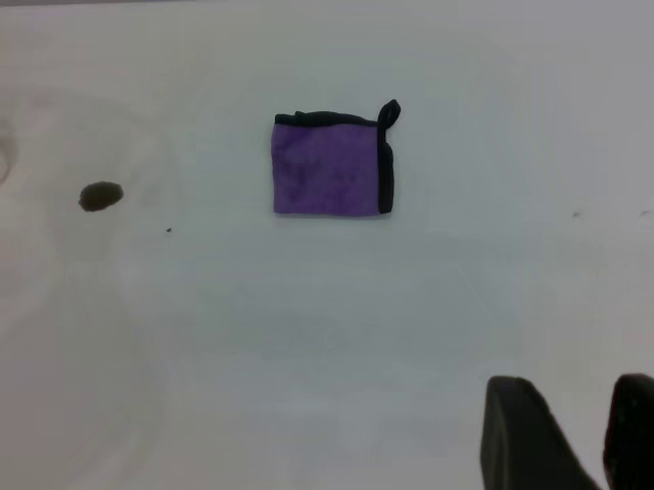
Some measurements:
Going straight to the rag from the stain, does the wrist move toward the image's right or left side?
right
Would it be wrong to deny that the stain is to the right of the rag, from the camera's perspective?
no
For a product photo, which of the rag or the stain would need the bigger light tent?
the rag
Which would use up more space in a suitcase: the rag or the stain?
the rag
